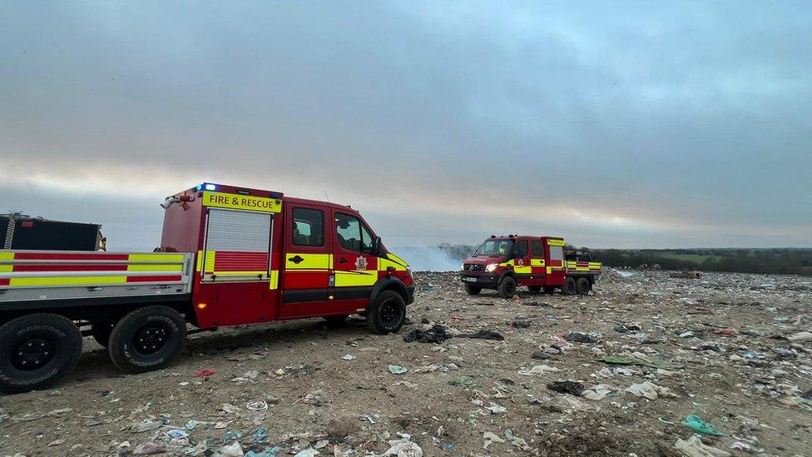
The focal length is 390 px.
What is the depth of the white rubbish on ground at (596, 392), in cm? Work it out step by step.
Endpoints: (582, 397), (609, 386)
Physical span ≈ 31.5 cm
Span in the image = sqrt((609 - 582)^2 + (397 - 386)^2) = 29 px
Depth = focal length * physical span / span in the image = 390 * 31.5 / 29 = 423.6 cm
